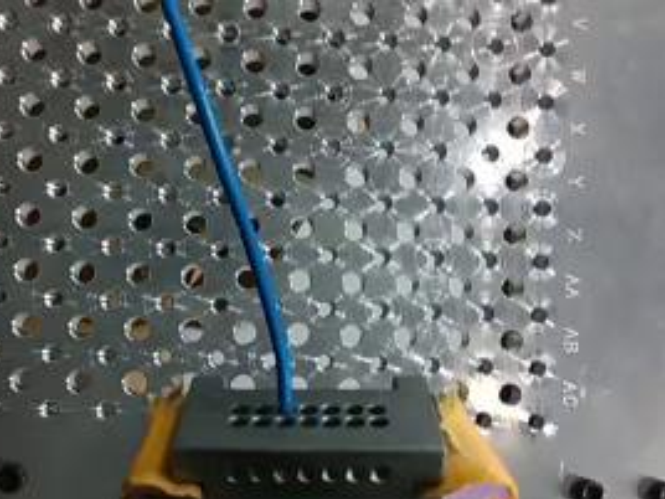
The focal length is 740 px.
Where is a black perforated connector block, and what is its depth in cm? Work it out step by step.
Pixel: (358, 445)
Opposite edges: (177, 439), (440, 439)
Apparent size = 440 - 177 = 263 px
True size ≈ 3.8 cm
Distance = focal length × true size / apparent size = 740 × 3.8 / 263 = 10.7 cm
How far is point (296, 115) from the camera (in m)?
0.280
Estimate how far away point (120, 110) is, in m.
0.275
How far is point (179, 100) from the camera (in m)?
0.276
